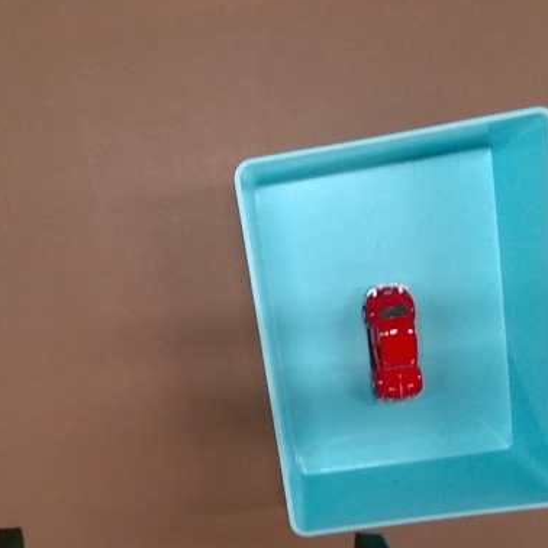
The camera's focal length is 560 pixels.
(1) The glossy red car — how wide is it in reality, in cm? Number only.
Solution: 4.4
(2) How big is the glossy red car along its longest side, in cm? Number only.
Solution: 10.7
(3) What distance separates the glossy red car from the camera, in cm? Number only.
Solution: 51.3
